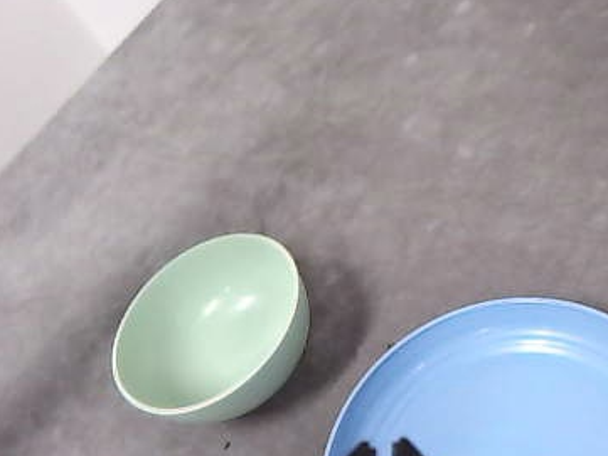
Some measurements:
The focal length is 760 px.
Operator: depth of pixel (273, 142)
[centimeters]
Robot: About 67.3 centimeters from the camera.
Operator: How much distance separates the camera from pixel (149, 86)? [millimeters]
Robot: Approximately 835 millimeters.
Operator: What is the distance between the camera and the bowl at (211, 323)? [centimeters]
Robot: The bowl at (211, 323) sits about 56.2 centimeters away.
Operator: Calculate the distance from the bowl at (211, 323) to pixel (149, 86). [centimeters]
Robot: About 36.2 centimeters apart.
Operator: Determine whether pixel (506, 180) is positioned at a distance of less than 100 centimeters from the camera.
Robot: Yep.
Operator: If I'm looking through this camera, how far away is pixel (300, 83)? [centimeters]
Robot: Its depth is about 71.2 centimeters.
